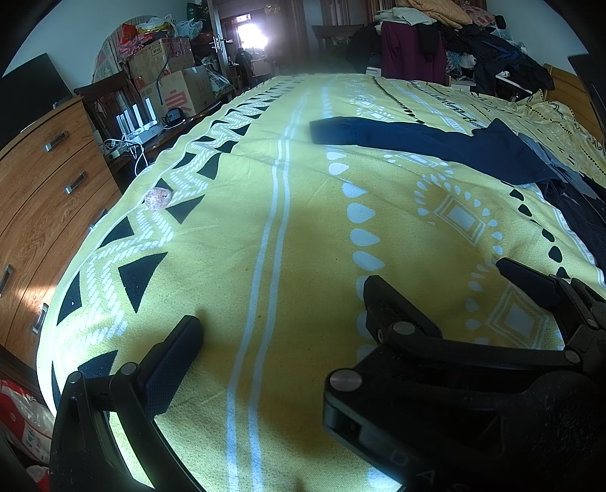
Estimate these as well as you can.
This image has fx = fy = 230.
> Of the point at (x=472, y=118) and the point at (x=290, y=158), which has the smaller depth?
the point at (x=290, y=158)
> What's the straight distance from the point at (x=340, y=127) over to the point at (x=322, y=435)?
32.0 cm
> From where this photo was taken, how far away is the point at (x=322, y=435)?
7.0 cm
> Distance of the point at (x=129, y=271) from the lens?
12.9 cm
